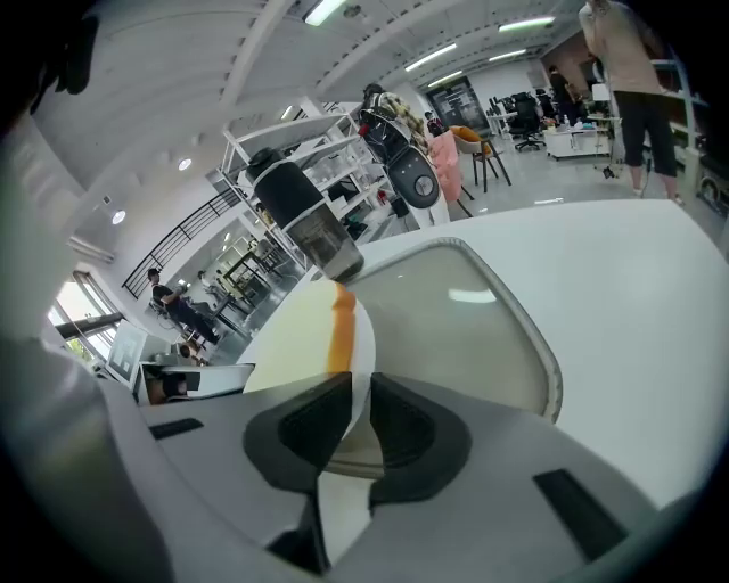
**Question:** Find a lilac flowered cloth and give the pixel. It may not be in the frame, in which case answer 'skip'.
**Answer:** skip

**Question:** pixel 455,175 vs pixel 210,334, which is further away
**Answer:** pixel 210,334

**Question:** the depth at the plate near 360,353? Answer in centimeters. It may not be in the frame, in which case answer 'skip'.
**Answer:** 11.6

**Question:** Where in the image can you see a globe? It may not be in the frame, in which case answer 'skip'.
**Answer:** skip

